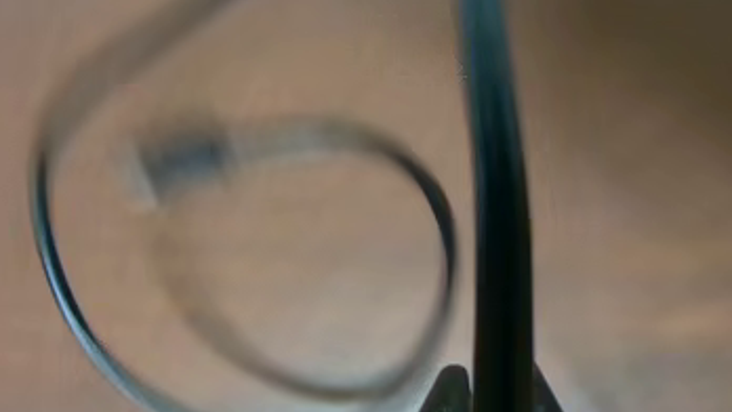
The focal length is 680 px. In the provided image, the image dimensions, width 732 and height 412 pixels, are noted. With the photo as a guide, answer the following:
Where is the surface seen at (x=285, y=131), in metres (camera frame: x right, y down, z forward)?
(-0.031, -0.030, 0.281)

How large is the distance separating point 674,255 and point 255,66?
182mm

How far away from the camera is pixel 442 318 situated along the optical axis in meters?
0.259

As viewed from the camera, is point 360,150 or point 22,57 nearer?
point 360,150

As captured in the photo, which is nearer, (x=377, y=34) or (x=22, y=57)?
(x=377, y=34)

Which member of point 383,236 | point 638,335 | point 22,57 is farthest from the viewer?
point 22,57

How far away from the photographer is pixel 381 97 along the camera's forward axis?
273 millimetres

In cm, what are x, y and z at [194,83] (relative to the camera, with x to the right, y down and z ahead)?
(-6.8, -5.0, 29.2)

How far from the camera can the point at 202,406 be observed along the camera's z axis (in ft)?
0.904

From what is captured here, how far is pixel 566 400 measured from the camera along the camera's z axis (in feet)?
0.803

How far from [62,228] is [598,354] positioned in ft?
0.716

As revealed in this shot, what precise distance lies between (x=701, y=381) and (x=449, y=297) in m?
0.098

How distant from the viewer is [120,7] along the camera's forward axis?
0.303 meters

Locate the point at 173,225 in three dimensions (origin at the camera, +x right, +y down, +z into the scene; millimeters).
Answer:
(-75, 8, 287)

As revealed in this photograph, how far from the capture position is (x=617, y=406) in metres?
0.240

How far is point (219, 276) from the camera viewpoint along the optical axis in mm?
280

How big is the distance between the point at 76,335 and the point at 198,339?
5.0 cm

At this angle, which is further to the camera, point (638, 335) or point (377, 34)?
point (377, 34)

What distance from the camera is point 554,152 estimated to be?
25.6cm

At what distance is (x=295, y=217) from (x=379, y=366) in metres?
0.066

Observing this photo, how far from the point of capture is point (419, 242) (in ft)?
0.865

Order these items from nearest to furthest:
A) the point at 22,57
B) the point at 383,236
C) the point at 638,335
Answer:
the point at 638,335
the point at 383,236
the point at 22,57

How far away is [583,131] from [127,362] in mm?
199
